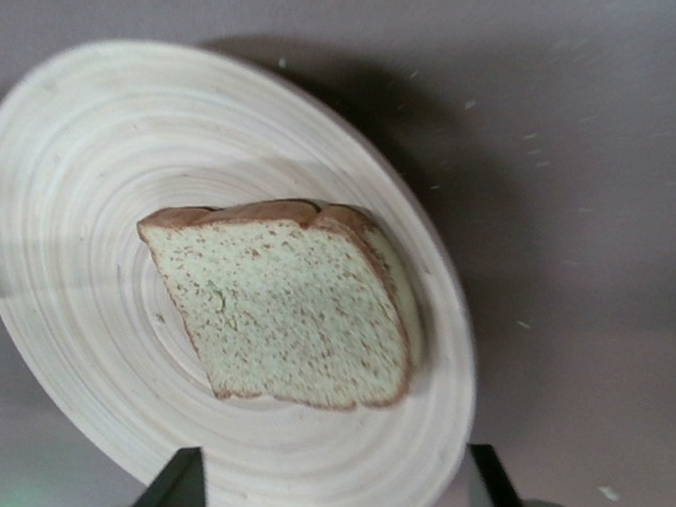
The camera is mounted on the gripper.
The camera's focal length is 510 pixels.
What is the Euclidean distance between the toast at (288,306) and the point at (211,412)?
Roughly 14.1 cm in a straight line.

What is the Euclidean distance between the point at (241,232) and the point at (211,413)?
Roughly 16.0 cm in a straight line.

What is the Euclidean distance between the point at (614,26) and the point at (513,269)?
Roughly 10.5 cm in a straight line.

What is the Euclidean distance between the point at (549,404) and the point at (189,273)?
Roughly 19.5 cm in a straight line.

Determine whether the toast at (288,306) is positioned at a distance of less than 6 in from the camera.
No.

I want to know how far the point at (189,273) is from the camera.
About 25.6 cm from the camera.

